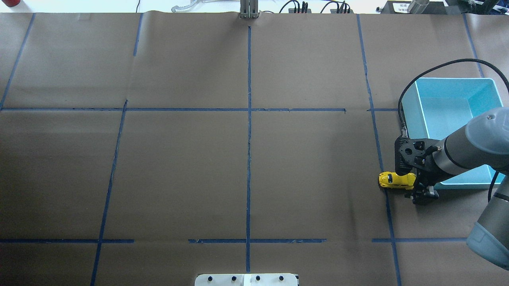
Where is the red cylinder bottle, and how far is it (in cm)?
(10, 3), 116.3 cm
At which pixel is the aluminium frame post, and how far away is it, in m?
(249, 9), 0.993 m
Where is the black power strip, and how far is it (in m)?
(344, 9), 1.133 m
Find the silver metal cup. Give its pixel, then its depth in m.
(415, 6), 1.073 m
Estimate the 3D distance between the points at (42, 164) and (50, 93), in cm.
24.4
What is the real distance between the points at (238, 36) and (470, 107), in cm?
80.9
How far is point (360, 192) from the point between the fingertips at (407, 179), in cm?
13.1
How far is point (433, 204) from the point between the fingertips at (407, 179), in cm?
15.2
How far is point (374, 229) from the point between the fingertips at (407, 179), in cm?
16.4
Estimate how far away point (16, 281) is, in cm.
71.0
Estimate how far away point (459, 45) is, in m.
0.990
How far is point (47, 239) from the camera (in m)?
0.752
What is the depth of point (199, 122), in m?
0.880
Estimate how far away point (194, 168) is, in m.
0.827
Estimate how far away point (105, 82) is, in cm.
93.0
